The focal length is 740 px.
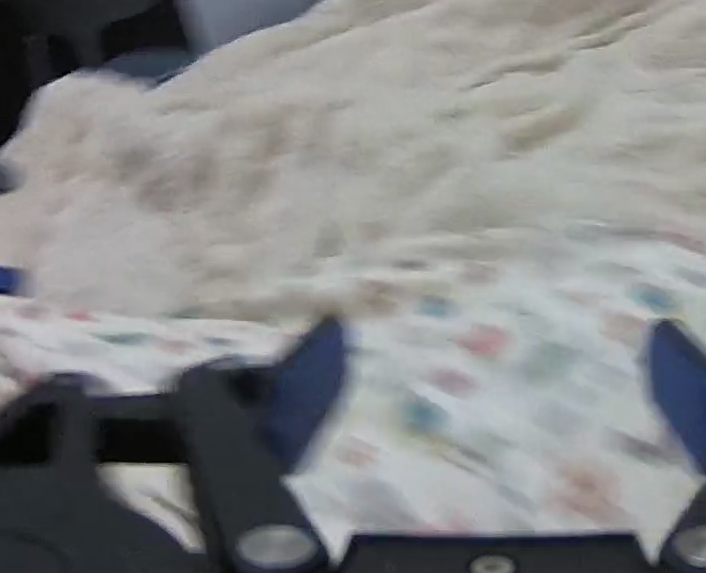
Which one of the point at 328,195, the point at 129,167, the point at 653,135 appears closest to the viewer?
the point at 653,135

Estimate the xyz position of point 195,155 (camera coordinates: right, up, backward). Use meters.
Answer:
(-0.186, 0.147, -0.841)

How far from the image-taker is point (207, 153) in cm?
84.0

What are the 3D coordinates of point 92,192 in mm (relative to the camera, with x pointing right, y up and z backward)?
(-334, 107, -894)

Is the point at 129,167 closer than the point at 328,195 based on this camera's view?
No

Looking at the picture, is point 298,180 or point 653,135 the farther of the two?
point 298,180

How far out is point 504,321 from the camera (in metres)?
0.296

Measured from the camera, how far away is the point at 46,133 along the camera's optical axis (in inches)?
40.23

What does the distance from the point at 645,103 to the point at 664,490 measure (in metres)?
0.466

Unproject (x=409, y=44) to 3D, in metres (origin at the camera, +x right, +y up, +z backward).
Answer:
(0.084, 0.380, -1.117)

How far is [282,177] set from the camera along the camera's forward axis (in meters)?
0.806

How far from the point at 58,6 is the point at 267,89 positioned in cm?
100.6

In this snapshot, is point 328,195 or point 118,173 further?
point 118,173

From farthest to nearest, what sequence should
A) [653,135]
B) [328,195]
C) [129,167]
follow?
1. [129,167]
2. [328,195]
3. [653,135]

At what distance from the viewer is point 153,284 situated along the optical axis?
0.725 meters

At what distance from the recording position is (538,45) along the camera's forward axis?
1138 mm

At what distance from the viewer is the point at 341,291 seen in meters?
0.382

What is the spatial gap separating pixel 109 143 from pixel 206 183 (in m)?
0.207

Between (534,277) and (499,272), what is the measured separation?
0.89 inches

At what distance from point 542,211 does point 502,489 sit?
0.260 m

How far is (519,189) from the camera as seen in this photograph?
490 mm

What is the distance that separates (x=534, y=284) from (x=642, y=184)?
16.5 centimetres

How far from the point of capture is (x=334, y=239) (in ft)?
2.264
